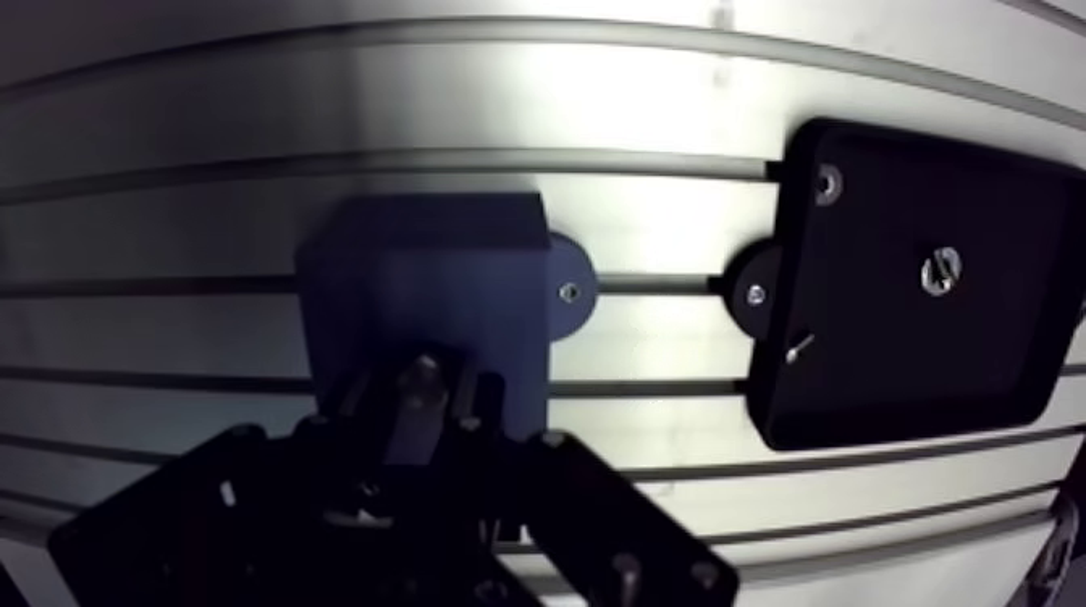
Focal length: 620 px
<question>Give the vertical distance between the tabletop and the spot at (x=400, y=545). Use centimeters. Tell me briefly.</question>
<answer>Its height is 16.1 centimetres.</answer>
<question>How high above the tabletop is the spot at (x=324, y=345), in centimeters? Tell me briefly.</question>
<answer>It's 7.0 centimetres up.</answer>
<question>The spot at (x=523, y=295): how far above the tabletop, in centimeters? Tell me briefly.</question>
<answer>It's 7.0 centimetres up.</answer>
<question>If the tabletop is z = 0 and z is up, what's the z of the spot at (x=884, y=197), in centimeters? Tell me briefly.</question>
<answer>Its height is 0.0 centimetres.</answer>
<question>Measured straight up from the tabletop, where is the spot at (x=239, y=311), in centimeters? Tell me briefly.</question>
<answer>Its height is 0.0 centimetres.</answer>
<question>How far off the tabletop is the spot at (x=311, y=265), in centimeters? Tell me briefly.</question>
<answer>It's 6.9 centimetres up.</answer>
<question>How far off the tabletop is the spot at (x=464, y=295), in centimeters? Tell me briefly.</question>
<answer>It's 6.9 centimetres up.</answer>
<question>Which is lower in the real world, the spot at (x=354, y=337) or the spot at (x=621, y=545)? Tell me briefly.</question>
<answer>The spot at (x=354, y=337) is lower.</answer>
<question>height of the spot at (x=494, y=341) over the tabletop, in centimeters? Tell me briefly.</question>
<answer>It's 7.0 centimetres up.</answer>
